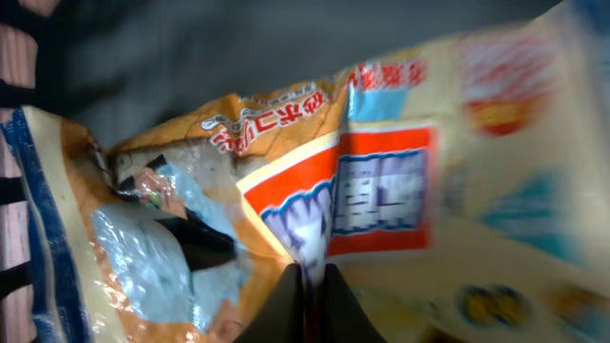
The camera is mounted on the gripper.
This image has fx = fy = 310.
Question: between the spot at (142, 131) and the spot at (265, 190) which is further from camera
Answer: the spot at (142, 131)

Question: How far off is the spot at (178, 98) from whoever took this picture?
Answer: 149 mm

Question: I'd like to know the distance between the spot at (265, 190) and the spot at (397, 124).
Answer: 63 mm

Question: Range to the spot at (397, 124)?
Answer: 130 mm

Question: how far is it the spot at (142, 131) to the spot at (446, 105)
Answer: 141 mm

